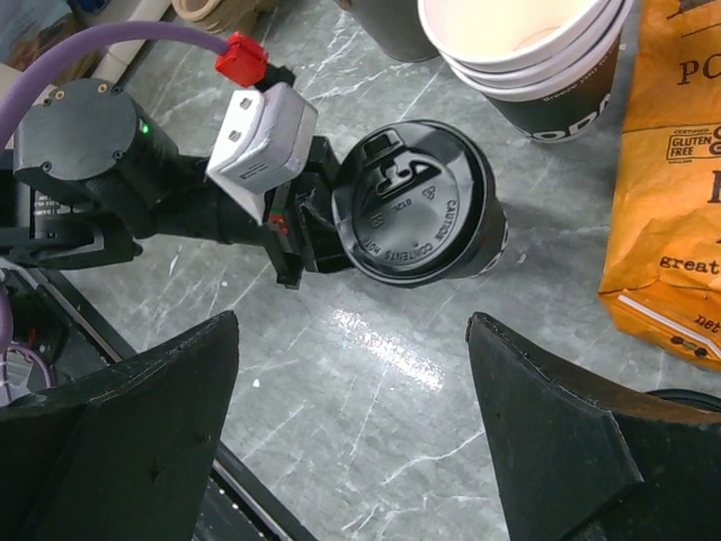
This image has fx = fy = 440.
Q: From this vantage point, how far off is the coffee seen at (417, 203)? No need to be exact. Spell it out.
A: Twenty centimetres
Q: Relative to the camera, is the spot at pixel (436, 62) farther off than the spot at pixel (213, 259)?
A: No
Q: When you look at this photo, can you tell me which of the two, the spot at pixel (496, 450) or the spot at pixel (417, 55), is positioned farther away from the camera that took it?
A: The spot at pixel (417, 55)
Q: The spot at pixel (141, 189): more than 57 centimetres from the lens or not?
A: No
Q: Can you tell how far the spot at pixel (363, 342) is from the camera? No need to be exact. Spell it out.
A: Thirty-six centimetres
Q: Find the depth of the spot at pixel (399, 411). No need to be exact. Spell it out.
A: Thirty-four centimetres
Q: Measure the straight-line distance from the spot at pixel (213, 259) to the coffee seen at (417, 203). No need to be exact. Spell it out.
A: Thirty-two centimetres
